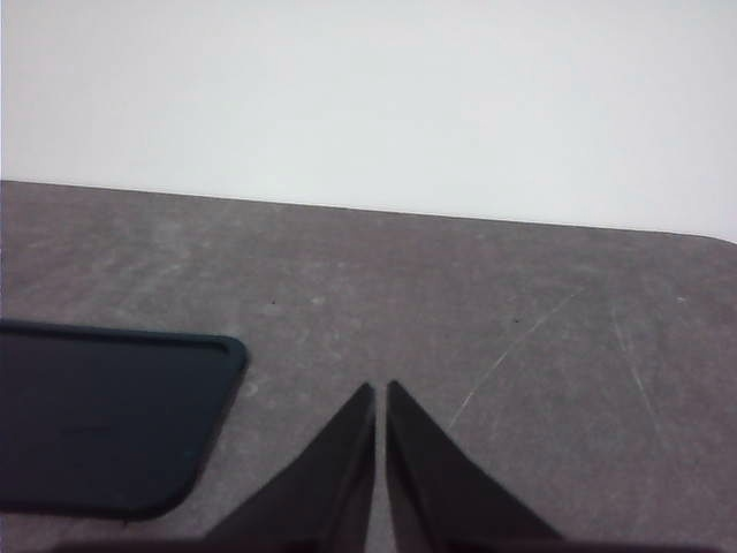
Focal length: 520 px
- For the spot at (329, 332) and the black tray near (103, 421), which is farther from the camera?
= spot at (329, 332)
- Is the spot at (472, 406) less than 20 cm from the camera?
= No.
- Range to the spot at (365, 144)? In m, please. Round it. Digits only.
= 0.69
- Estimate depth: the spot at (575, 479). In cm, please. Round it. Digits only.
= 31
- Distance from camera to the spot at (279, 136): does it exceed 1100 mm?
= No.
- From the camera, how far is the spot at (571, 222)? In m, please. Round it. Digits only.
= 0.73
